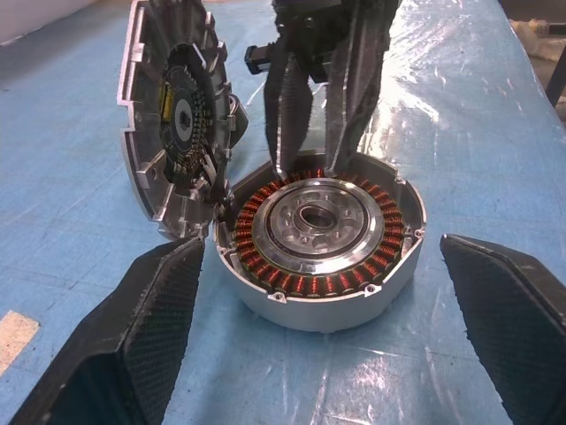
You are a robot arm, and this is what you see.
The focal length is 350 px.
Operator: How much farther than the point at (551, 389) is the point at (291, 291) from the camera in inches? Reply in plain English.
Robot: The point at (291, 291) sits deeper in the scene than the point at (551, 389), by 2.8 inches.
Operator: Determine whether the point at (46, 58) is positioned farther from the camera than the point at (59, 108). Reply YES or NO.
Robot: YES
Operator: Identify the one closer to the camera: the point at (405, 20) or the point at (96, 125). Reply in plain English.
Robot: Weighing the point at (405, 20) against the point at (96, 125) for camera distance, the nearer is the point at (96, 125).
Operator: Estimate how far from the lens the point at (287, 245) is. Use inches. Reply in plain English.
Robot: Seen from the camera, the point at (287, 245) lies at a depth of 5.9 inches.
